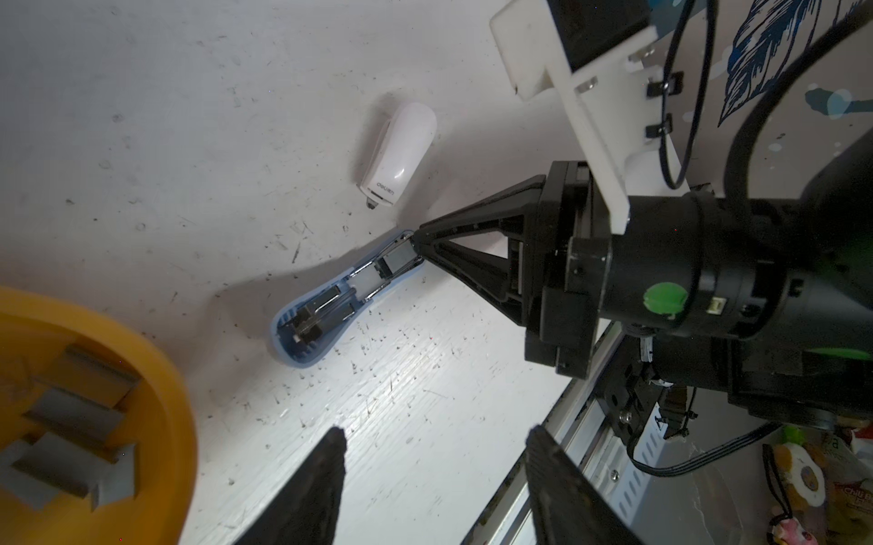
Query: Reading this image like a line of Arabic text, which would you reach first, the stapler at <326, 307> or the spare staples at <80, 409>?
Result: The stapler.
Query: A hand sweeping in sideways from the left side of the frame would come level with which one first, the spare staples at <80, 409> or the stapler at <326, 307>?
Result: The spare staples.
